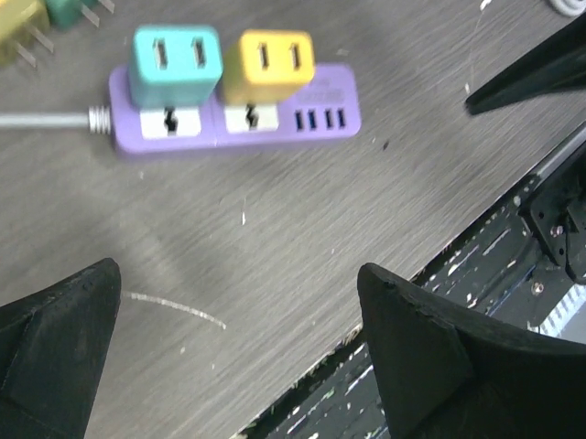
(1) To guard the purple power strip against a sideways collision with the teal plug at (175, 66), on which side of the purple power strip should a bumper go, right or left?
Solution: Left
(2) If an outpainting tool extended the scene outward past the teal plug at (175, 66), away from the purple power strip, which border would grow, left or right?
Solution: Left
